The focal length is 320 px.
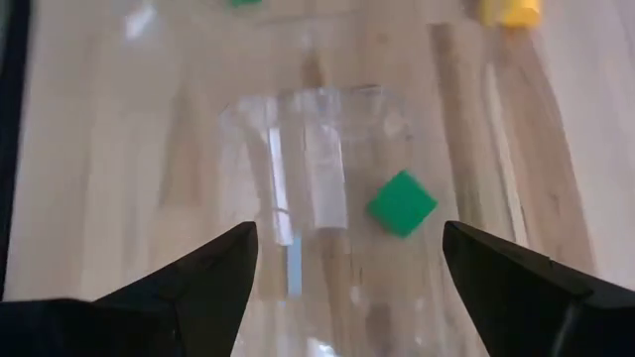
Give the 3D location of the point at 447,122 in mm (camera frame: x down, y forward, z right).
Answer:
(-42, 235, 90)

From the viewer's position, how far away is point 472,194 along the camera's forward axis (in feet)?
0.738

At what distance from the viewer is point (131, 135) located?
23.5cm

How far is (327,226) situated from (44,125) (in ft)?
0.733

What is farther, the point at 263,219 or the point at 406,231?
the point at 263,219

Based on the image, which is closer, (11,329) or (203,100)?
(11,329)

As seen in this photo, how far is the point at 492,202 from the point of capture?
0.224 meters

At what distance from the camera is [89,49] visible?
9.81 inches

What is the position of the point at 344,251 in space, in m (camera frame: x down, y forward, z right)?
(0.048, 0.218, 0.014)

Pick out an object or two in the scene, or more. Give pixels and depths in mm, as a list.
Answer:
- green block [403, 202]: 191 mm

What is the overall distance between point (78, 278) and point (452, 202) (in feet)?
0.856

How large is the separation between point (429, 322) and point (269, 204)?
13.2 cm

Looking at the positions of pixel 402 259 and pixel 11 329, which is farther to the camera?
pixel 402 259

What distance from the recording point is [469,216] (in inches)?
8.74

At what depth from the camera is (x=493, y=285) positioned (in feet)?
0.262

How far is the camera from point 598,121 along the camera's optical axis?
0.234m

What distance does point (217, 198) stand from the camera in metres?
0.226

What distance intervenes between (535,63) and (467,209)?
0.127 m
